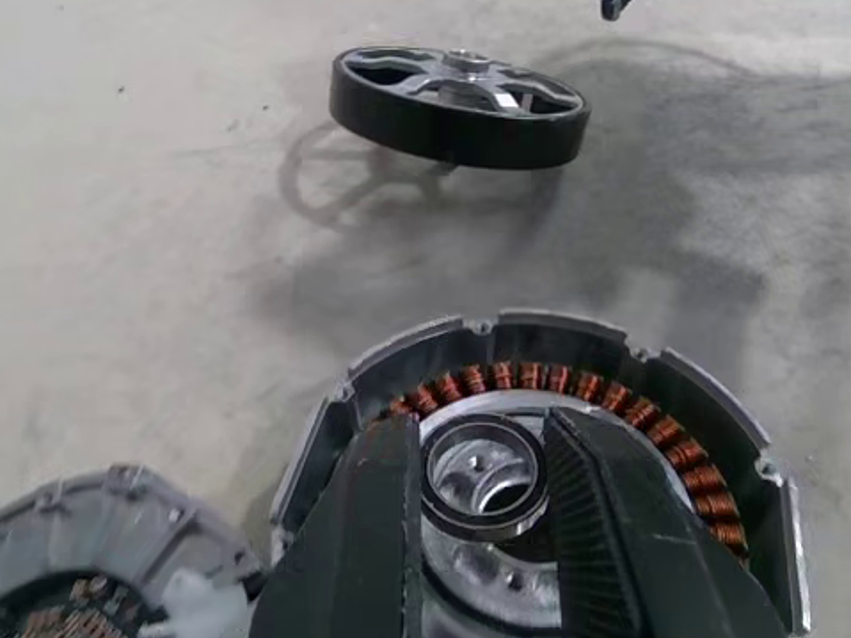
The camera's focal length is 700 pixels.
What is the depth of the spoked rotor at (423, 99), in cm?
20.3
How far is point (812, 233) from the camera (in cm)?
21.0
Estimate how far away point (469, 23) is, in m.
0.293
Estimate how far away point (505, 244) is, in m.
0.212
